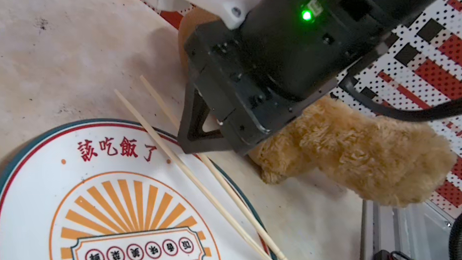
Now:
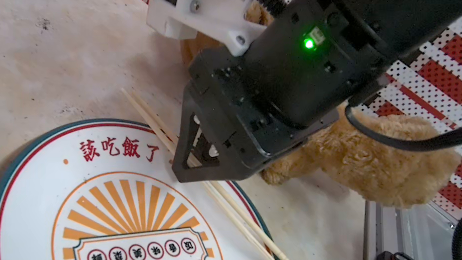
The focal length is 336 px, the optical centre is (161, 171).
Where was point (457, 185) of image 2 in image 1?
[454, 183]
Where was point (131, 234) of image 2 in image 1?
[129, 233]
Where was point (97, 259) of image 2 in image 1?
[94, 258]
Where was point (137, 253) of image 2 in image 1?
[135, 252]
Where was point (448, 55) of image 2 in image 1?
[445, 54]
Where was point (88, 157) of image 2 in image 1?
[85, 157]
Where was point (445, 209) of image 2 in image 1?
[442, 207]
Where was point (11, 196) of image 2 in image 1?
[8, 196]
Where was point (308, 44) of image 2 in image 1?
moved
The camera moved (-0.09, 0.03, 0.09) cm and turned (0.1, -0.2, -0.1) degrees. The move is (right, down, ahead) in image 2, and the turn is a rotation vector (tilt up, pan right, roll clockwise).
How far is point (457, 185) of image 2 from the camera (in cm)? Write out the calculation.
In image 1: (454, 183)
Lens distortion: small
With the camera's turn undone = (454, 183) rotated by (-0.1, 0.2, 0.1) degrees = (456, 184)
Parallax in x = 456 - 457 = -1 px, too small to triangulate
Estimated depth ≈ 48.2 cm
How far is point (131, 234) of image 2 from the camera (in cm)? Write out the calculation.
In image 1: (129, 233)
Lens distortion: small
With the camera's turn undone = (129, 233) rotated by (-0.1, 0.2, 0.1) degrees = (130, 234)
Parallax in x = 130 - 131 = -1 px, too small to triangulate
Estimated depth ≈ 23.1 cm
